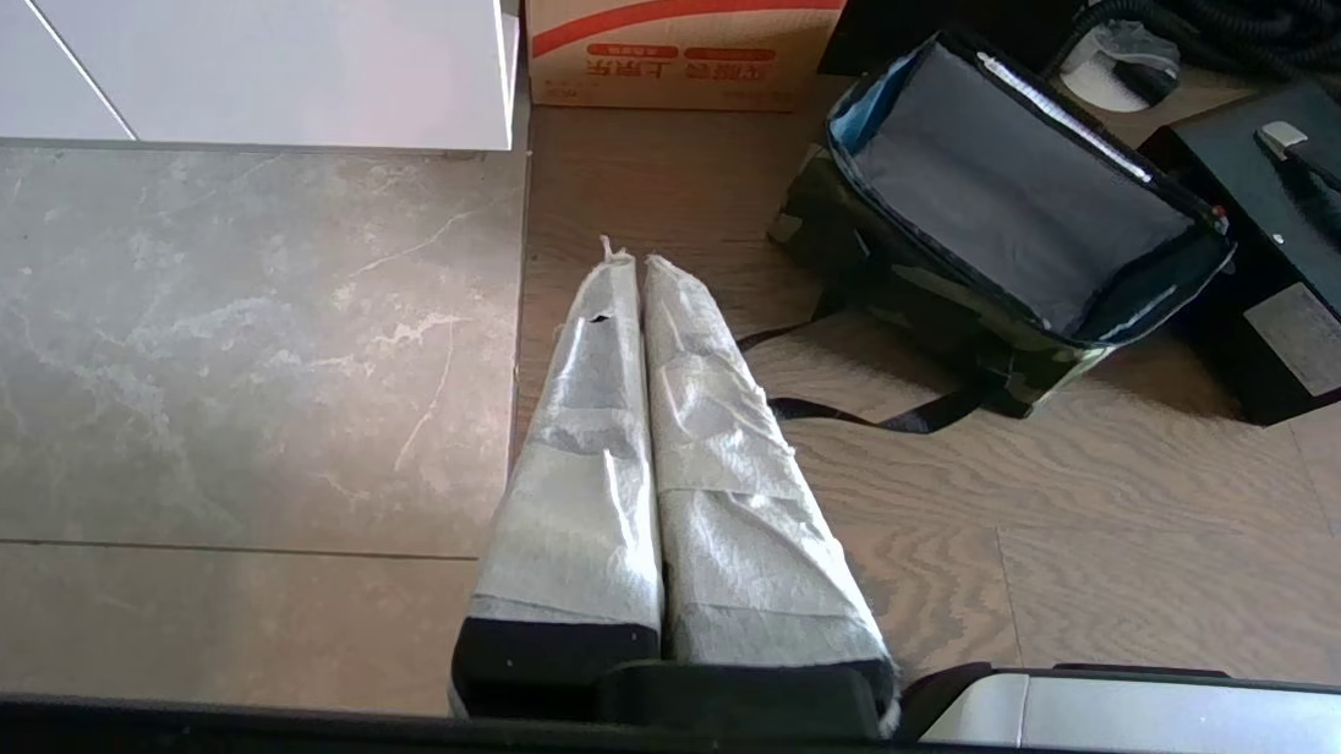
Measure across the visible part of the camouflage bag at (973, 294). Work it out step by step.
True span ≈ 28.2 cm
Edges: (803, 168), (1081, 374)
Span in the image = sqrt((1081 - 803)^2 + (374 - 168)^2) = 346 px
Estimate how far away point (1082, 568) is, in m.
0.699
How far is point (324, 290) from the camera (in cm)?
80.5
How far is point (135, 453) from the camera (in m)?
0.726
